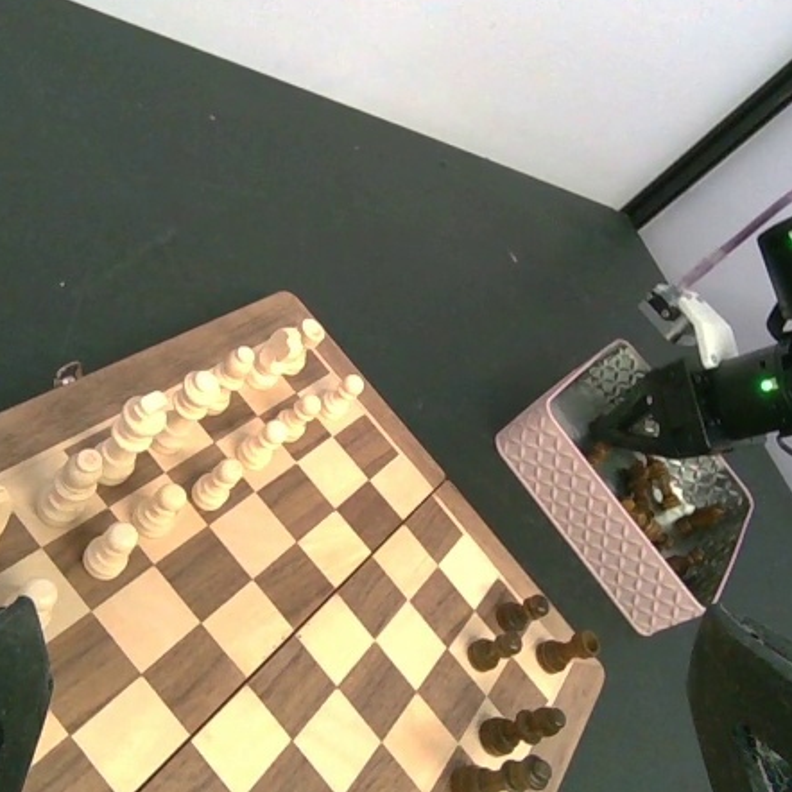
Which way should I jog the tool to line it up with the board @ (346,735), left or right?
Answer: Left
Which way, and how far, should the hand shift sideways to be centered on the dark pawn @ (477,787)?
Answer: 4.4 cm right
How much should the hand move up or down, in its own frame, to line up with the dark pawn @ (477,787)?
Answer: 19.9 cm down
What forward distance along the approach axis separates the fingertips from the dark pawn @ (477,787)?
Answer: 12.4 cm
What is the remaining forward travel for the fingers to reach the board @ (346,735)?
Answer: 12.9 cm
